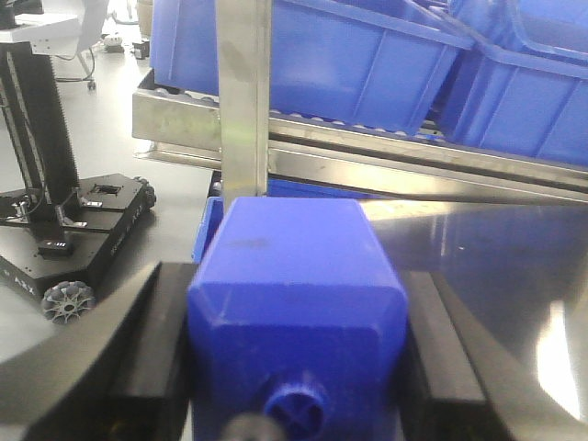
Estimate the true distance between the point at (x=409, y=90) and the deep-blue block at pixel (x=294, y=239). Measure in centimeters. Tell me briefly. About 66.6 cm apart.
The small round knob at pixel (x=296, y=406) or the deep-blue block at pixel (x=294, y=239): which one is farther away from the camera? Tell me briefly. The deep-blue block is the farther one.
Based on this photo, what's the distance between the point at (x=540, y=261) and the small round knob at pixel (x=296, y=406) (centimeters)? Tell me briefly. 58.0 cm or so.
